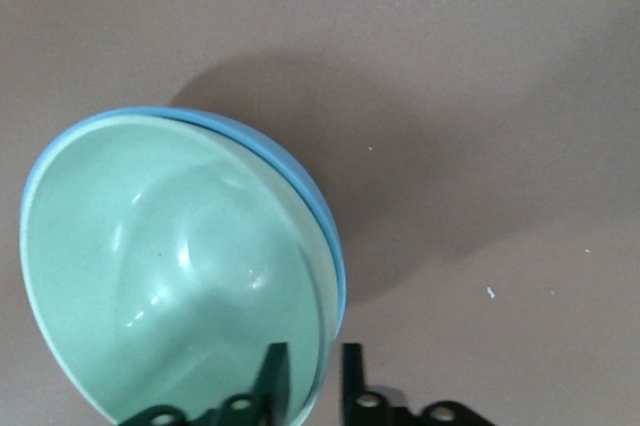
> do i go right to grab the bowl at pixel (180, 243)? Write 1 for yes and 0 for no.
0
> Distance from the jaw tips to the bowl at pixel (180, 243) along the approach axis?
Still 5 centimeters.
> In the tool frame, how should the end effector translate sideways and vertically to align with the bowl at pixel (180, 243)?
It's 7 centimeters to the left and 4 centimeters up in the gripper's frame.
